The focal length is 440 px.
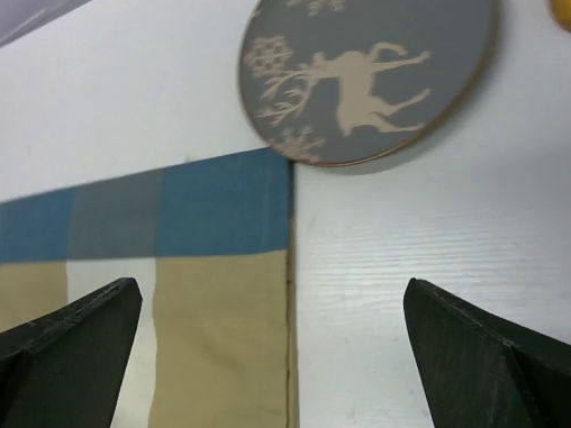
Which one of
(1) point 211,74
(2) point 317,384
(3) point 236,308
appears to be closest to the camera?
(2) point 317,384

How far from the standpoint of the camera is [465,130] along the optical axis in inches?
12.52

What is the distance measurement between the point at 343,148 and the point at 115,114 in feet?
0.98

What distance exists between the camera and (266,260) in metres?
0.37

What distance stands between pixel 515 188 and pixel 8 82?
0.68 metres

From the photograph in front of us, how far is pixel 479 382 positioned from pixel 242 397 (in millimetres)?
297

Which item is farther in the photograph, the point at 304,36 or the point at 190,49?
the point at 190,49

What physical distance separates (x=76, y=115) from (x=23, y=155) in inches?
4.45

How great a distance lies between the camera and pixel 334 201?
1.165 ft

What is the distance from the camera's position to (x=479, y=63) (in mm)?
307

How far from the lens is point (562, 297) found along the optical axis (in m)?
0.27

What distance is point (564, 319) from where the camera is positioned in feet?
0.88

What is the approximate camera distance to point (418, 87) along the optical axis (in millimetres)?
330

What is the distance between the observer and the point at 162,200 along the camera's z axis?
1.442 feet

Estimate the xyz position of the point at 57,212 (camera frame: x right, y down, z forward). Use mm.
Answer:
(-271, -1, 515)

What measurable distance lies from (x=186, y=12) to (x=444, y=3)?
11.01 inches

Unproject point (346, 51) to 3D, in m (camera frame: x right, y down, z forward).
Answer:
(0.050, -0.134, 0.369)

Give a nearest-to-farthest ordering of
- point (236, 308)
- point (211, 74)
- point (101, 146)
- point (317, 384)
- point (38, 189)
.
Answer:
1. point (317, 384)
2. point (236, 308)
3. point (211, 74)
4. point (101, 146)
5. point (38, 189)

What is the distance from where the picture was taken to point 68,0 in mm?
617

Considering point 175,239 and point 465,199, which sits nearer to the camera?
point 465,199

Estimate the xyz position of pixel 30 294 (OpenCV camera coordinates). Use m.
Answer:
(-0.303, 0.096, 0.510)

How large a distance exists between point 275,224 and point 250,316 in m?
0.08
